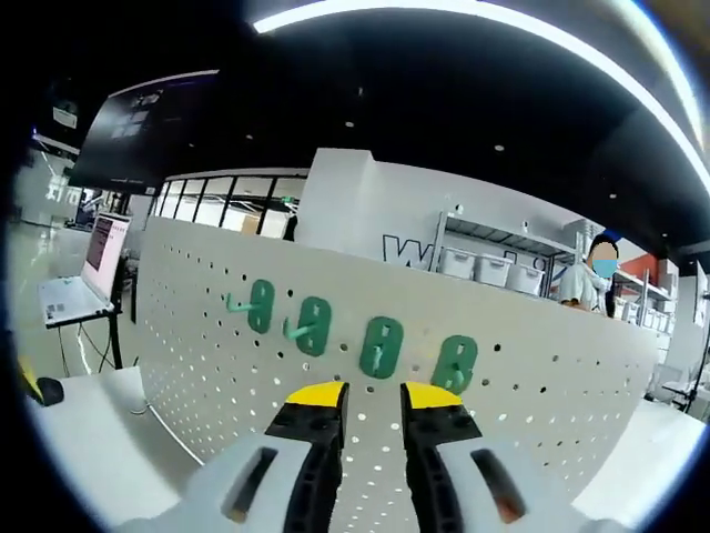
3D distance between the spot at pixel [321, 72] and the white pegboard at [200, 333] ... 236.1 centimeters
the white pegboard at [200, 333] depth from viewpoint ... 19.7 centimeters
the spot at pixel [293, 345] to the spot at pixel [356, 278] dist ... 7.3 centimeters
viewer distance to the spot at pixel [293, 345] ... 16.8 centimeters
